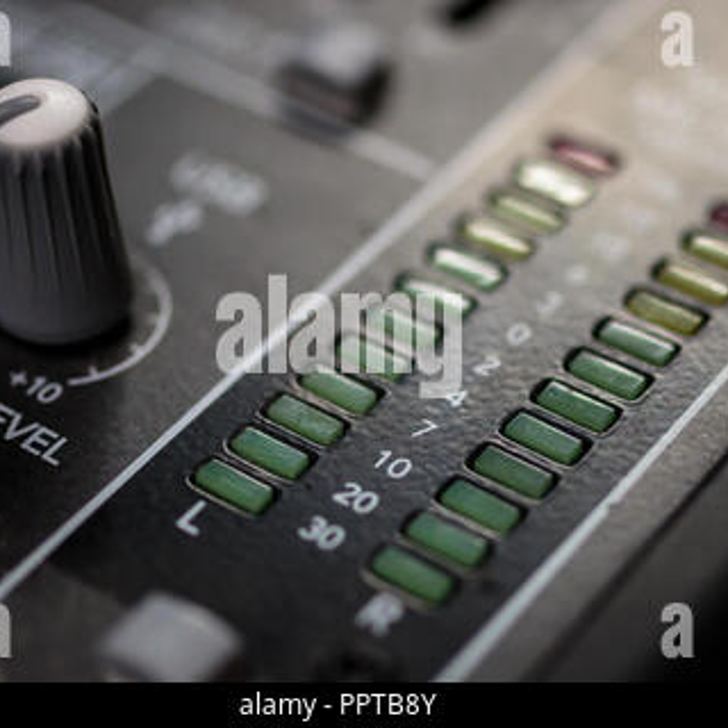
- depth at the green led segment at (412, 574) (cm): 12
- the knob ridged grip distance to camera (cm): 13
